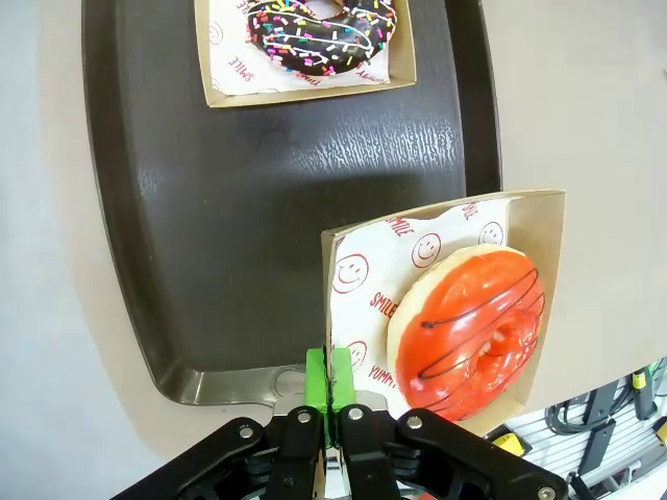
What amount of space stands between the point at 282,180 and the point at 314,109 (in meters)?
0.055

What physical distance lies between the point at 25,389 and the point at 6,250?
0.546ft

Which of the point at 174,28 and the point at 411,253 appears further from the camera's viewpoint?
the point at 174,28

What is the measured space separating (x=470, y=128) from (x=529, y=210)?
10.8 centimetres

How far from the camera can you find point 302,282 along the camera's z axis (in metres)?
0.286

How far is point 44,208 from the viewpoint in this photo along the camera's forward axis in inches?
10.11

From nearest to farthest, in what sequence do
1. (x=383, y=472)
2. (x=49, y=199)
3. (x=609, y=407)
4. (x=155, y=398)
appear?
(x=383, y=472)
(x=49, y=199)
(x=155, y=398)
(x=609, y=407)

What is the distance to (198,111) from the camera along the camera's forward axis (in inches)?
9.66

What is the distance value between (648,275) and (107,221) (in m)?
0.520

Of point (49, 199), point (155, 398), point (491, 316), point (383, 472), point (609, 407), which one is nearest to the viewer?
point (383, 472)

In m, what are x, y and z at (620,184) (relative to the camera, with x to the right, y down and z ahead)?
(0.274, -0.067, 0.282)

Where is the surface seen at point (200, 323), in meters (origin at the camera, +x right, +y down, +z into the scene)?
(-0.108, 0.055, 0.291)

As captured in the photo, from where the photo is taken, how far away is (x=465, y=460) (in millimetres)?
77

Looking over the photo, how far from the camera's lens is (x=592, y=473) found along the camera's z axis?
628mm

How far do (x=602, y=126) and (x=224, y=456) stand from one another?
1.204 ft

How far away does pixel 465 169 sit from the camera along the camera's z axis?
268mm

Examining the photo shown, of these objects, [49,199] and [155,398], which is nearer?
[49,199]

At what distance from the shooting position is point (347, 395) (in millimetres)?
111

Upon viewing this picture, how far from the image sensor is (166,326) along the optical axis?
0.951 feet

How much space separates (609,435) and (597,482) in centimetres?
21.6

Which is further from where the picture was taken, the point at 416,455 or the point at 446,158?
the point at 446,158

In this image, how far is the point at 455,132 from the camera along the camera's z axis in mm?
259

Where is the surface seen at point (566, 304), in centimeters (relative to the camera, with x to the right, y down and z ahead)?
(22.3, 4.7, 31.2)
